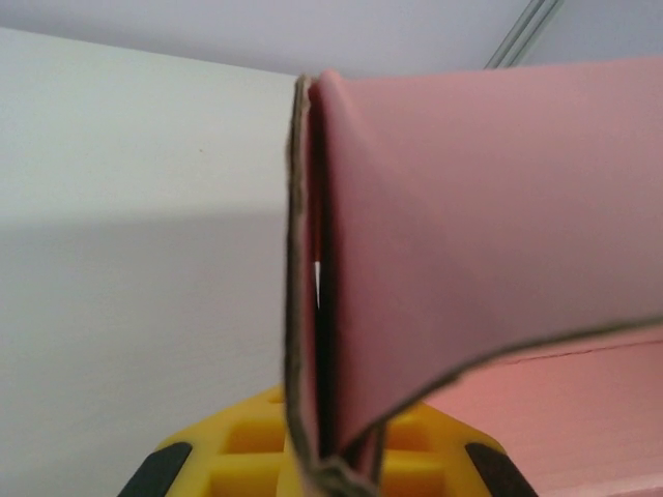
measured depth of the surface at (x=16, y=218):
25.9 cm.
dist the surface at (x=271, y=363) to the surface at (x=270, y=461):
21.4 cm.
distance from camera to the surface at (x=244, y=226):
33.6 cm.
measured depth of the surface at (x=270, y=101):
48.5 cm.
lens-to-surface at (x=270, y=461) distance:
5.9 cm.
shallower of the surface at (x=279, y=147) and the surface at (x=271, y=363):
The surface at (x=271, y=363).
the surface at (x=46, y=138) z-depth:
31.2 cm.
